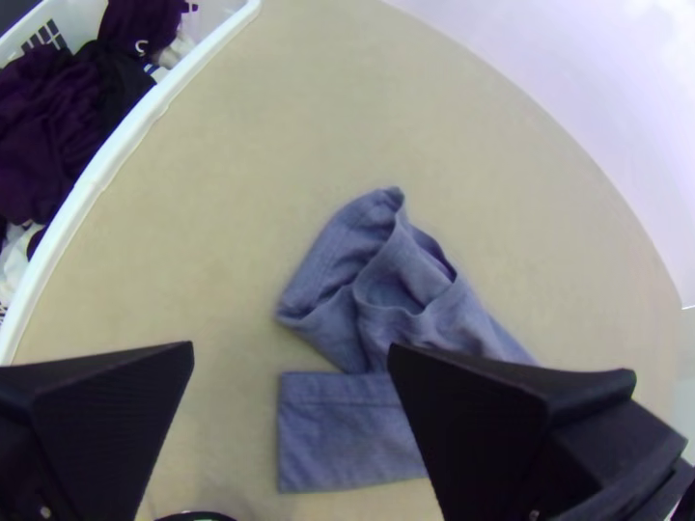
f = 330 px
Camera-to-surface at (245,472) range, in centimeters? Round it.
21 cm
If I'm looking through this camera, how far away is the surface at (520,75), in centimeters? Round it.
52 cm
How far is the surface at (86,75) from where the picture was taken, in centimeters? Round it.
31 cm
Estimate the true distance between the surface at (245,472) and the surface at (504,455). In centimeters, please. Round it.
22 cm
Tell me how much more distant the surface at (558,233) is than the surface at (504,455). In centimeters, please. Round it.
32 cm
